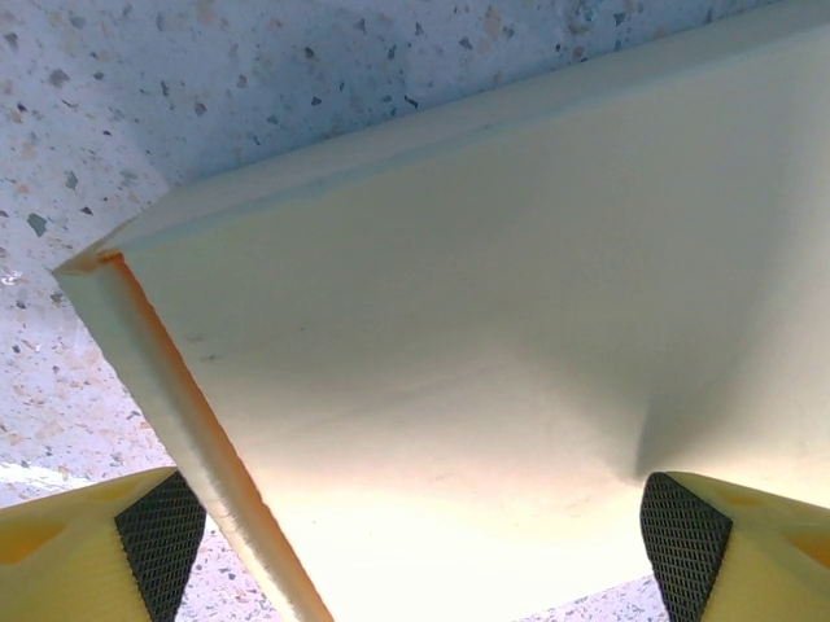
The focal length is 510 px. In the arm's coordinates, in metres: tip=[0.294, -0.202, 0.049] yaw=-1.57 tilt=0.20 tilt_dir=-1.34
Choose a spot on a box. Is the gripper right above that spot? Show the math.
Box: at (493, 324)
Where the gripper would land: (421, 495)
Error right in the picture ≈ 0.011 m
Error up in the picture ≈ 0.036 m
Picture right, in the arm's axes = (cos(yaw), sin(yaw)) = (cos(-1.57), sin(-1.57)) = (0.001, -1.000)
Picture up, in the arm's axes = (-sin(yaw), cos(yaw)) = (1.000, 0.001)
Move = error right × picture right + error up × picture up = 0.011 × (0.001, -1.000) + 0.036 × (1.000, 0.001) = (0.036, -0.011) m
Target = tip + move = (0.294, -0.202) + (0.036, -0.011) = (0.330, -0.213) m
Length of the move = √(0.036² + (-0.011)²) = 0.038 m
Lined up (within 0.02 m)? 0.038 ≥ 0.02, so no
